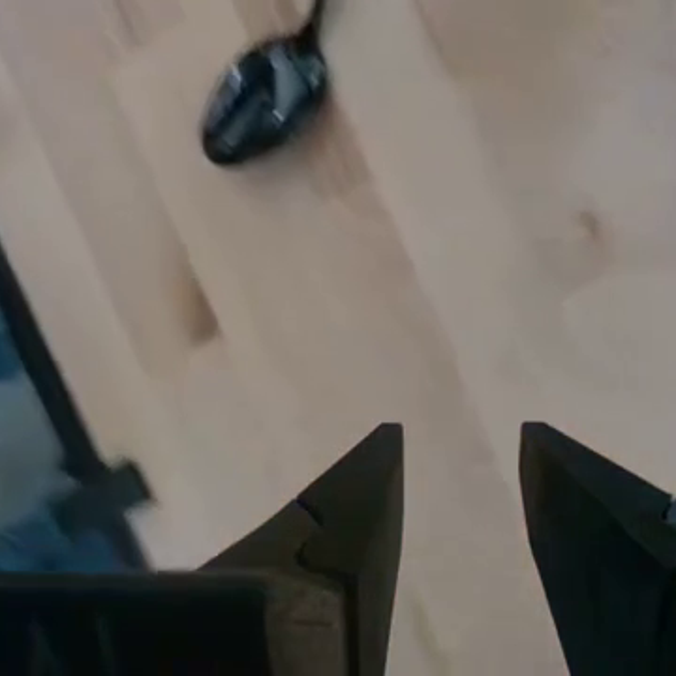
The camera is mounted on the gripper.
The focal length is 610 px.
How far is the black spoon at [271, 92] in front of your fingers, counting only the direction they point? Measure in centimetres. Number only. 16.4
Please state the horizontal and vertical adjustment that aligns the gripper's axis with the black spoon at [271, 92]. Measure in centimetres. 6.2 to the left, 6.3 up
